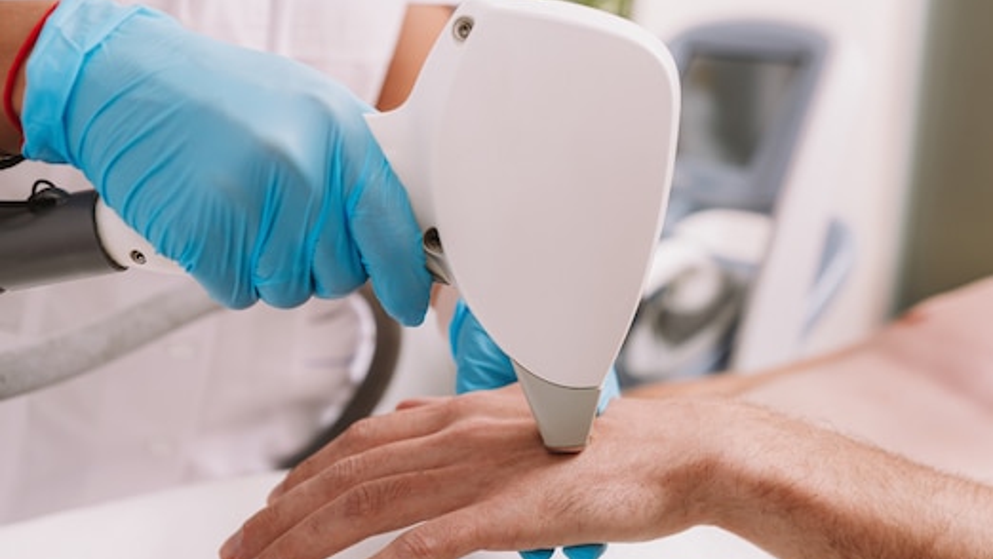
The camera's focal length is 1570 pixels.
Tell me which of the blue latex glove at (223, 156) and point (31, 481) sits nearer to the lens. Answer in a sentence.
Between the blue latex glove at (223, 156) and point (31, 481), the one closer to the camera is the blue latex glove at (223, 156).
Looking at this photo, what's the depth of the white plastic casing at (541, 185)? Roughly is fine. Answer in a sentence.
The depth at the white plastic casing at (541, 185) is 0.52 metres.
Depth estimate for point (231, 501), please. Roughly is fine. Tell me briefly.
The depth of point (231, 501) is 0.73 metres.
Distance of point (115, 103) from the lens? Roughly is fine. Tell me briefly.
Point (115, 103) has a depth from the camera of 0.57 metres.
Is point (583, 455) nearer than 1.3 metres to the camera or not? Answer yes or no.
Yes.
